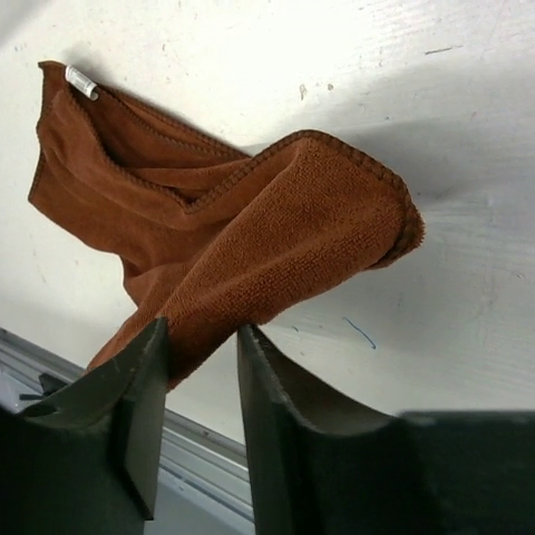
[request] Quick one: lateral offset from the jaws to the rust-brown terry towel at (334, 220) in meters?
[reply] 0.048 right
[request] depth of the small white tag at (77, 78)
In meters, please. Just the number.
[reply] 0.306
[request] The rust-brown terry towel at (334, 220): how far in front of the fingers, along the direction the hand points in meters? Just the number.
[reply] 0.034
